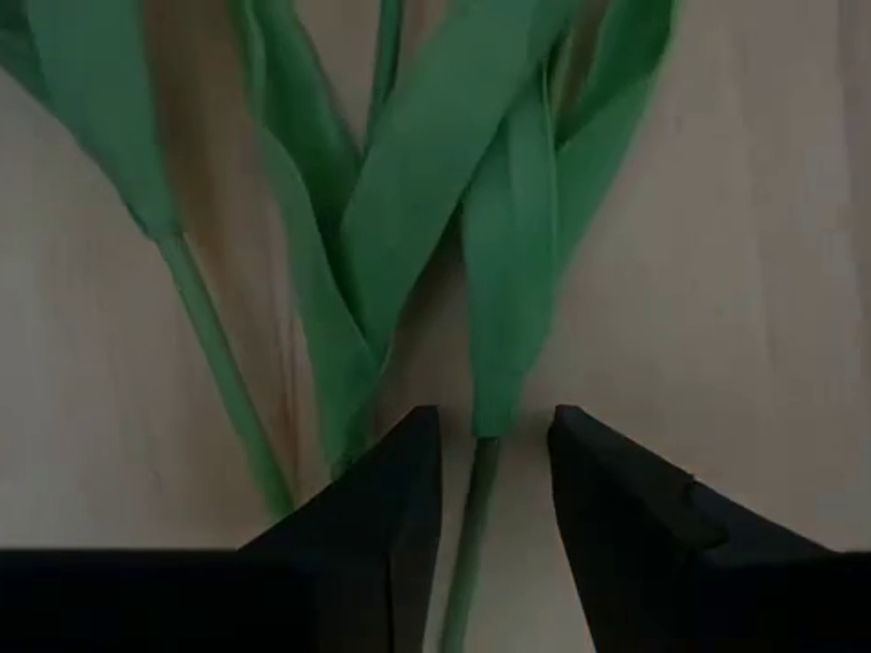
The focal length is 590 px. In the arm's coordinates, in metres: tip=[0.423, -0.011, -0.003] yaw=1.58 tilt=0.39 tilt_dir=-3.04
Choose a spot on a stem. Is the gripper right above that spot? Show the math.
Stem: at (175, 247)
Going straight down, the gripper lands at: (499, 427)
Error right in the image ≈ -0.062 m
Error up in the image ≈ 0.035 m
Image right, in the arm's axes = (cos(yaw), sin(yaw)) = (cos(1.58), sin(1.58)) = (-0.009, 1.000)
Image up, in the arm's axes = (-sin(yaw), cos(yaw)) = (-1.000, -0.009)
Move = error right × image right + error up × image up = -0.062 × (-0.009, 1.000) + 0.035 × (-1.000, -0.009) = (-0.034, -0.062) m
Goal = tip + move = (0.423, -0.011) + (-0.034, -0.062) = (0.389, -0.073) m
Length of the move = √((-0.034)² + (-0.062)²) = 0.071 m
Lined up (within 0.02 m)? 0.071 ≥ 0.02, so no
